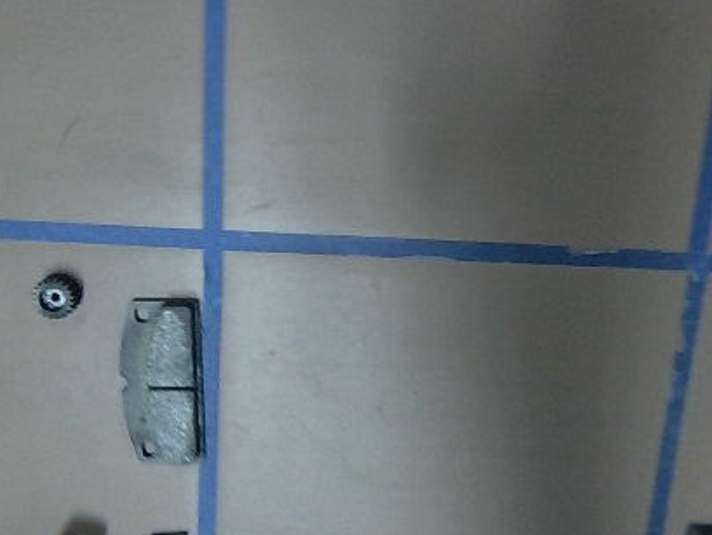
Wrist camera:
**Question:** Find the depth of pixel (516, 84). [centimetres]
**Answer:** 37.7

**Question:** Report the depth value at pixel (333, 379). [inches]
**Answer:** 16.4

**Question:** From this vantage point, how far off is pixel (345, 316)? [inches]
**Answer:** 16.1

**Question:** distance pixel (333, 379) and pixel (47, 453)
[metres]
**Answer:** 0.157

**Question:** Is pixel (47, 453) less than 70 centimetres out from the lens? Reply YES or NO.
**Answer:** YES

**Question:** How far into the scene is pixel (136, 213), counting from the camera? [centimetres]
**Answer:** 39.8

